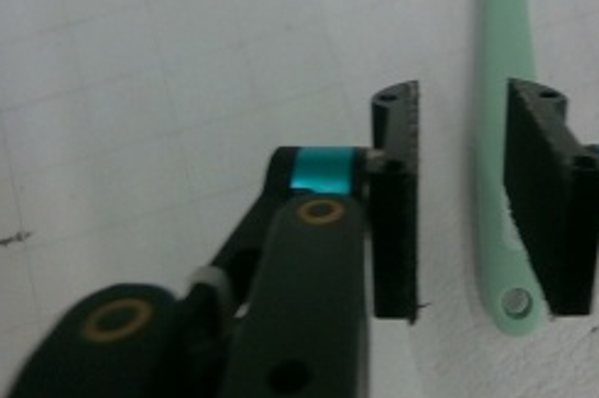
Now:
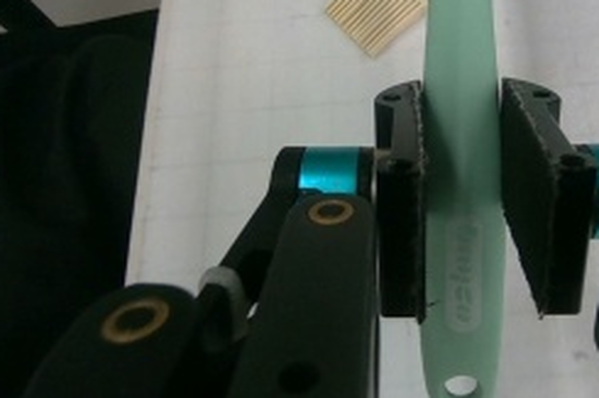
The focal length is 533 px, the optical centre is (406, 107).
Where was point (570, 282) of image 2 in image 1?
on the gripper
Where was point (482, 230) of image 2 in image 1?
moved
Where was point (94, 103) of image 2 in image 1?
out of view
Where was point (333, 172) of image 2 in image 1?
on the gripper
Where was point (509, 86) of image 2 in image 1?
on the gripper
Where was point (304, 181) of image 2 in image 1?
on the gripper
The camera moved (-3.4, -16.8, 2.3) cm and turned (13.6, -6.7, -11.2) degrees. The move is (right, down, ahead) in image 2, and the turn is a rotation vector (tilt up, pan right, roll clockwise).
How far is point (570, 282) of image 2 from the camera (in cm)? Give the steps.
Match in image 1: it moves with the camera, so can't triangulate
Depth by eye ~ 7.5 cm
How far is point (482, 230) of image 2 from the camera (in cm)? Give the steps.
Match in image 1: it moved, so can't triangulate
Depth by eye ~ 9.6 cm
